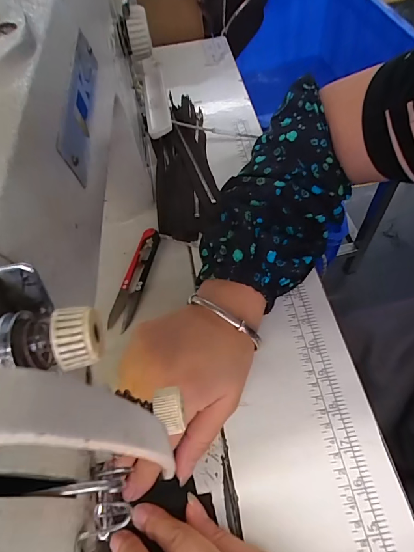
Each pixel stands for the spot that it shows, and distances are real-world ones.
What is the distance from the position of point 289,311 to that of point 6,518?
0.264 metres

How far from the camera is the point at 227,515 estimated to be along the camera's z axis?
245 mm

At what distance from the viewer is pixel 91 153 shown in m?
0.183

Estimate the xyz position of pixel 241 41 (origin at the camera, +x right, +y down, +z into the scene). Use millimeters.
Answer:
(60, -409, 635)

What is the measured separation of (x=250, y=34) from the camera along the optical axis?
65.5cm

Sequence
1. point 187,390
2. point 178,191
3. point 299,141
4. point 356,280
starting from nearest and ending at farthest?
1. point 187,390
2. point 299,141
3. point 178,191
4. point 356,280

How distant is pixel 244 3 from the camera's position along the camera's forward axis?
0.533 m

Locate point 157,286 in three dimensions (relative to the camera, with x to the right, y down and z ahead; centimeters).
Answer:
(-4.6, 0.9, 34.0)

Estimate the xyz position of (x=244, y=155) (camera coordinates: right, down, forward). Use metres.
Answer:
(0.044, -0.141, 0.427)

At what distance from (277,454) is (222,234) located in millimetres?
170

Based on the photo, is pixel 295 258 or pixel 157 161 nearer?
pixel 295 258

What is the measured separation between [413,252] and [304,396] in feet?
3.250

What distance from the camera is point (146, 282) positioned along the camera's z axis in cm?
33.9

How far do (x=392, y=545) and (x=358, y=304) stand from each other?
0.967m

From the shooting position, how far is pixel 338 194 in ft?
1.058

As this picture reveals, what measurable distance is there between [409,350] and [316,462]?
24.5 centimetres

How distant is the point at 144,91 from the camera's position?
0.396 meters

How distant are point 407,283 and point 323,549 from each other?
101.0 centimetres

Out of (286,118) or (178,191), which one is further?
(178,191)

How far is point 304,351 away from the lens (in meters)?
0.299

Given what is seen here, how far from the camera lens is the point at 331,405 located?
0.275 meters

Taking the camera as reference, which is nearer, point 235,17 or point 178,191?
point 178,191

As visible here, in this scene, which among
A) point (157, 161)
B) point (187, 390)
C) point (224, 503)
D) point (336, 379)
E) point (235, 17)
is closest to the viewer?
point (187, 390)
